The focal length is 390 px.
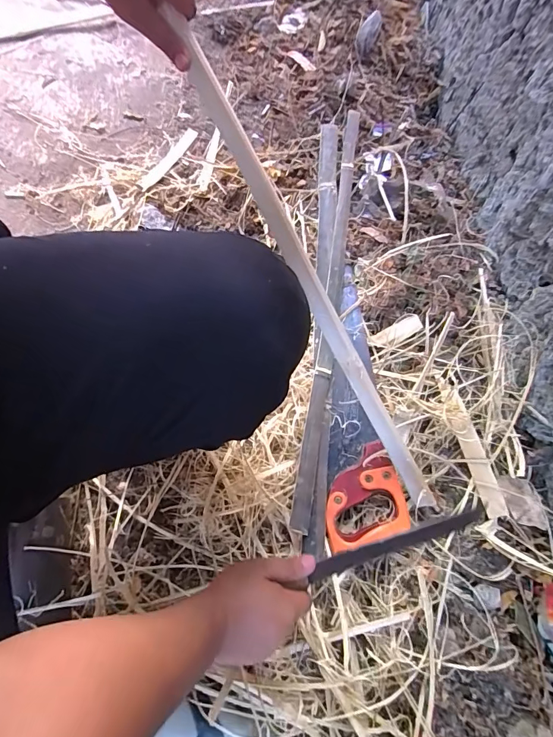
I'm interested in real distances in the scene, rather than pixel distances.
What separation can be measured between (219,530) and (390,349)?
38.4 centimetres

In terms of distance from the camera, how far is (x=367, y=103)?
37.15 inches

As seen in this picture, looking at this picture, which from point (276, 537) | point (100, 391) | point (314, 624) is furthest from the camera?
point (276, 537)

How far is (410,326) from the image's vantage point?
24.77 inches

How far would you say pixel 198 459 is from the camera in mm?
614

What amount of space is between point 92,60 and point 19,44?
167 mm

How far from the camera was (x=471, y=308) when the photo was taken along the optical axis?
0.66m

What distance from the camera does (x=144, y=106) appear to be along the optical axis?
949mm

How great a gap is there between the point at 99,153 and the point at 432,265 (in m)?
0.74

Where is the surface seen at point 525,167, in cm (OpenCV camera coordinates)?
(40.7, -32.8, 64.4)

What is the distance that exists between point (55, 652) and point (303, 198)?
810 millimetres

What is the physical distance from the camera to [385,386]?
2.037 ft

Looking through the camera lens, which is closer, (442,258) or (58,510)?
(58,510)

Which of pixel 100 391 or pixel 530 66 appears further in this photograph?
pixel 530 66

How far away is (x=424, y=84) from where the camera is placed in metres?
0.98

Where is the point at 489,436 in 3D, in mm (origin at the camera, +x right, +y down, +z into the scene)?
(313, 100, 581)

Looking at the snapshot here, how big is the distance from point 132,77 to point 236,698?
1.27 metres

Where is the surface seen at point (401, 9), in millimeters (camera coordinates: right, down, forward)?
(332, -957, 1052)

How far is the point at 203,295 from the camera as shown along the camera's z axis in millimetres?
303

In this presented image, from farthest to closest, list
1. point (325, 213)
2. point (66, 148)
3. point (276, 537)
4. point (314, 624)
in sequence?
point (66, 148), point (325, 213), point (276, 537), point (314, 624)

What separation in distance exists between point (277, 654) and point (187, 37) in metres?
0.73

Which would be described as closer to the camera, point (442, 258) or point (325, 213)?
point (442, 258)

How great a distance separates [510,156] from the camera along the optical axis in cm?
69.4
